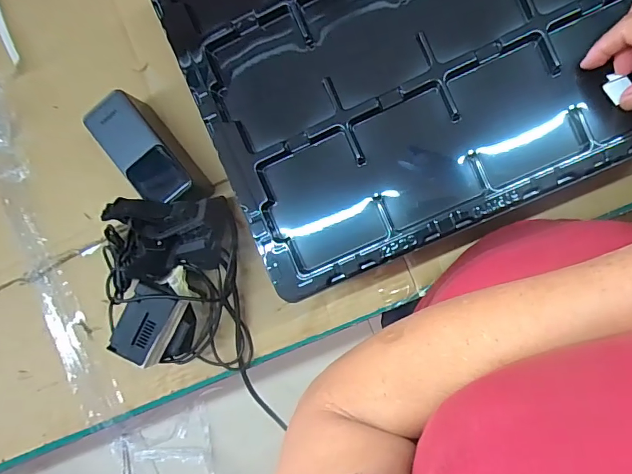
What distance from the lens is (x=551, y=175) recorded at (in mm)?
297

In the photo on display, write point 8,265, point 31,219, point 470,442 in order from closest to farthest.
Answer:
point 470,442
point 31,219
point 8,265

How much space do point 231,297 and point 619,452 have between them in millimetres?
404

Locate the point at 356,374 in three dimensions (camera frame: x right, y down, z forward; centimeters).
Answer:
(2.4, 7.5, 23.0)

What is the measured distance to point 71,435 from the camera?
0.547 metres

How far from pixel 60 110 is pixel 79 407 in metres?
0.352

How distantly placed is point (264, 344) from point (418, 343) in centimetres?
31.0

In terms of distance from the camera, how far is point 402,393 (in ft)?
0.685

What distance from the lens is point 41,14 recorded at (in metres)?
0.531

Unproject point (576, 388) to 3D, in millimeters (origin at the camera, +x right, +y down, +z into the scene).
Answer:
(99, 58, 147)

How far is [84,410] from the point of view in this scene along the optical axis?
548 millimetres

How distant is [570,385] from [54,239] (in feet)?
1.816

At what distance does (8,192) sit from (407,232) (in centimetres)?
46.7

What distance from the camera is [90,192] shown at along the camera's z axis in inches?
20.80

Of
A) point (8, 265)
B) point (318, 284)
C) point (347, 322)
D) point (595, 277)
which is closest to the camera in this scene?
point (595, 277)

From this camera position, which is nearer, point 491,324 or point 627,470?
point 627,470

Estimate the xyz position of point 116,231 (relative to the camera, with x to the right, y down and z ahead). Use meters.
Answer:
(-0.214, -0.005, 0.505)

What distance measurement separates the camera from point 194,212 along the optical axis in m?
0.433

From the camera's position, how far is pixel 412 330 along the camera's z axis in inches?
8.72

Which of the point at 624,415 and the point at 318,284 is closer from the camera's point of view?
the point at 624,415

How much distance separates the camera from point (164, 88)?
509 millimetres

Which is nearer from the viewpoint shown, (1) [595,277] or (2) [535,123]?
(1) [595,277]
